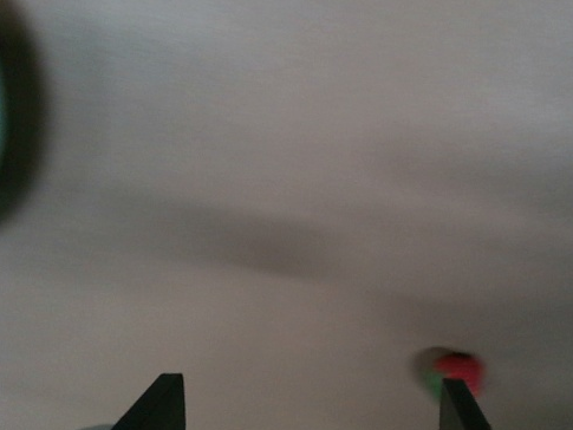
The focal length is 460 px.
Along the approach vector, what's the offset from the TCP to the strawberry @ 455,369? 0.108 m.
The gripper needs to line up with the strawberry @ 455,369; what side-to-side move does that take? 0.078 m to the right.
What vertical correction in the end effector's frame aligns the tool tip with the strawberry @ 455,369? 0.030 m down.
